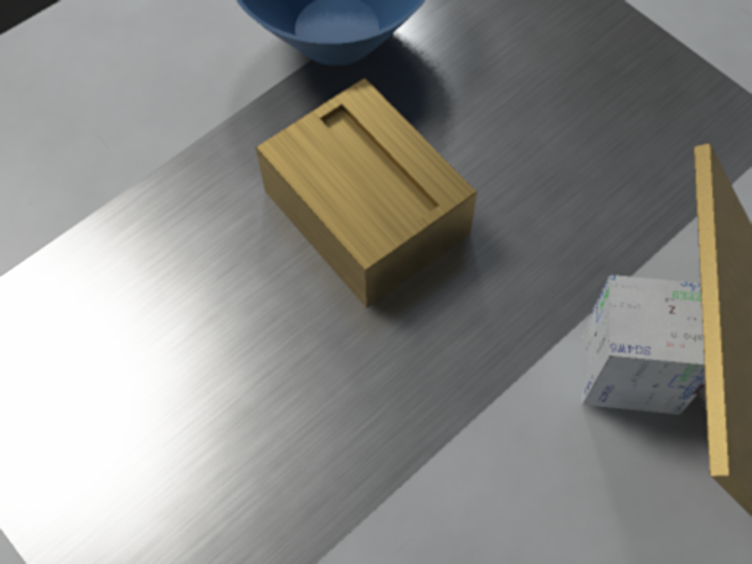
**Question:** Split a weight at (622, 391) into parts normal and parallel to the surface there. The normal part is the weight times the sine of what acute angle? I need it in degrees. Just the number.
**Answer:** 0

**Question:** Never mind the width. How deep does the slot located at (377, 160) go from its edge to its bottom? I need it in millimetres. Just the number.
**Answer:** 6

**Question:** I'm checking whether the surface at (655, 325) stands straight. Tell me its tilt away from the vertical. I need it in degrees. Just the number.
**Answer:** 90

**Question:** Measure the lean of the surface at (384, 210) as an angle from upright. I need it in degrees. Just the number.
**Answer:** 90

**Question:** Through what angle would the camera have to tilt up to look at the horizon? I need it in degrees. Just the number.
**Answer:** 64

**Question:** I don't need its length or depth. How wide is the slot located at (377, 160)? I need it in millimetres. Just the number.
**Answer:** 16

